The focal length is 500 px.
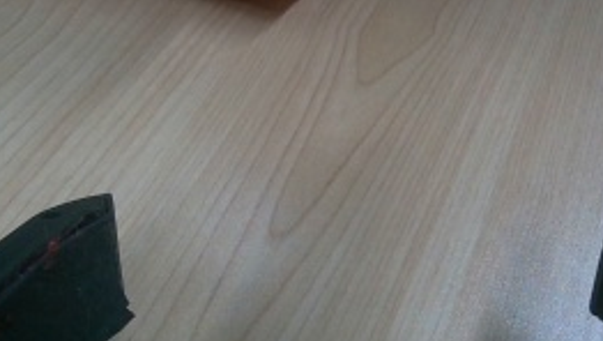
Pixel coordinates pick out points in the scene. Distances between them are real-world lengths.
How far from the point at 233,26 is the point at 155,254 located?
0.290ft

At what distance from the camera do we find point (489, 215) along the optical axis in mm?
128

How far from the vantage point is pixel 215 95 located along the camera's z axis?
15.9 cm

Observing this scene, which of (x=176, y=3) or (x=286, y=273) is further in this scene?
(x=176, y=3)

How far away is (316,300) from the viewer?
11.8 cm

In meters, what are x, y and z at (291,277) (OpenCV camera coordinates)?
(-0.003, 0.026, 0.122)

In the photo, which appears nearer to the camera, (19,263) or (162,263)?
(19,263)

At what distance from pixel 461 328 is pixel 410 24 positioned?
0.106 m

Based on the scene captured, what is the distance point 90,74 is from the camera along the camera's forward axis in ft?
0.552

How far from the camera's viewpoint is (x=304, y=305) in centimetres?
11.7

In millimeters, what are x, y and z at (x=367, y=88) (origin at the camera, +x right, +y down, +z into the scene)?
(20, -25, 157)

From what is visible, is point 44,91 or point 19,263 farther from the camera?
point 44,91

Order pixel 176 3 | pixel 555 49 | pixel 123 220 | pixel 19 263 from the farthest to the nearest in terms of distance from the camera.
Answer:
pixel 176 3, pixel 555 49, pixel 123 220, pixel 19 263

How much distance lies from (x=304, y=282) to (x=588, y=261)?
0.227 ft

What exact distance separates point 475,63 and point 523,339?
88 mm

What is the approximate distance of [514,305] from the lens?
114mm

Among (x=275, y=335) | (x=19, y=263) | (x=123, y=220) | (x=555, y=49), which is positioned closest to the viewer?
(x=19, y=263)

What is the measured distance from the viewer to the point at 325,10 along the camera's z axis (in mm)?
180

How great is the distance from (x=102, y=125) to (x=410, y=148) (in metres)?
0.093

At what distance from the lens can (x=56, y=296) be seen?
0.230 feet

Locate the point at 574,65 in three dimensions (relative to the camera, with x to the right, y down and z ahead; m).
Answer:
(0.086, -0.033, 0.157)

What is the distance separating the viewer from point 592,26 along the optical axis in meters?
0.167

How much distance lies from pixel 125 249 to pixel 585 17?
164 millimetres
